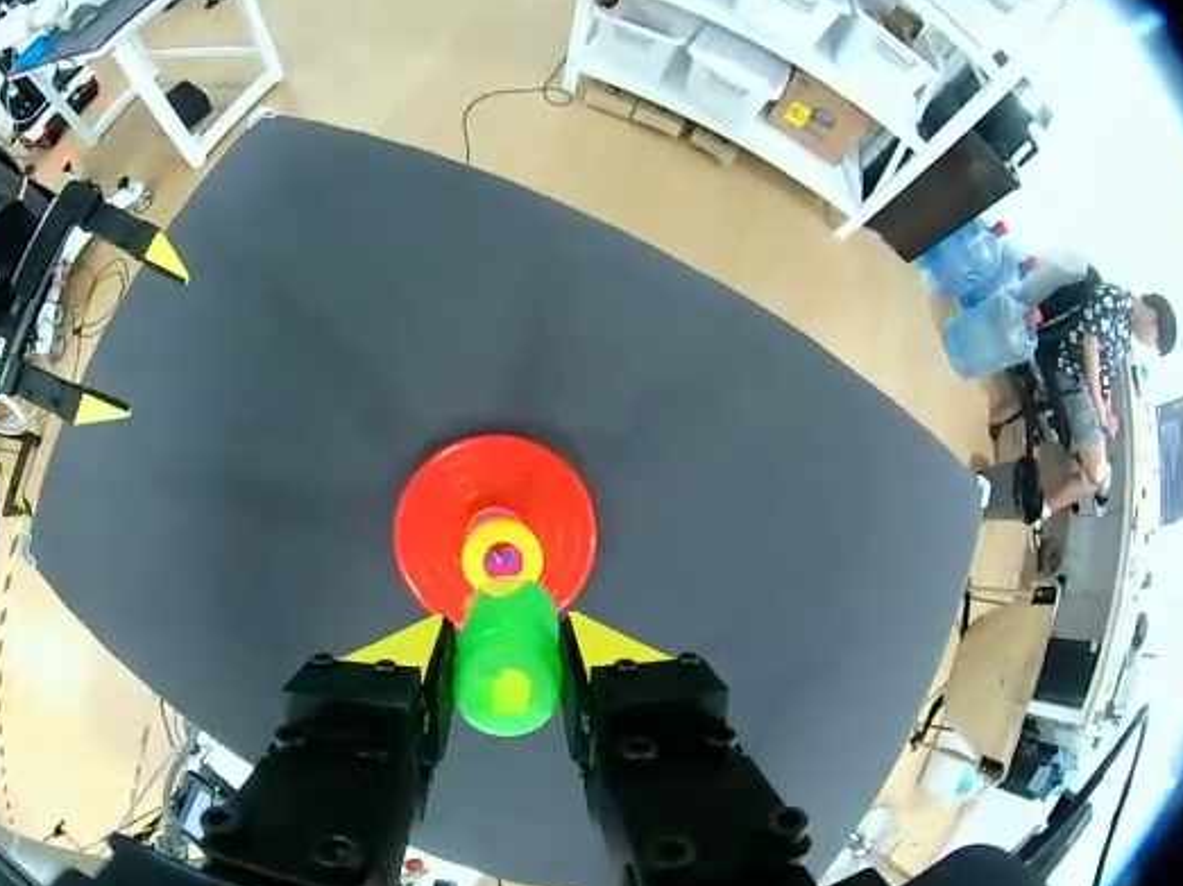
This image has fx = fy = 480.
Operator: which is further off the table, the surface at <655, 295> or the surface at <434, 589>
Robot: The surface at <434, 589> is higher.
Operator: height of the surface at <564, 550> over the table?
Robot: It's 0.022m up.
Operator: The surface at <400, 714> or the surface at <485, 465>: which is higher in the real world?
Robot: The surface at <400, 714> is higher.
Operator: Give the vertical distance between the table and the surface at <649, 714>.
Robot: It's 0.337m up.
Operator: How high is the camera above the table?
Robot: It's 0.416m up.
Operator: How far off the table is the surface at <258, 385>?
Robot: Its height is 0.000m.
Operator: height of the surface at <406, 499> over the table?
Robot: It's 0.019m up.
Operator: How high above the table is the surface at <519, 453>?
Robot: It's 0.021m up.
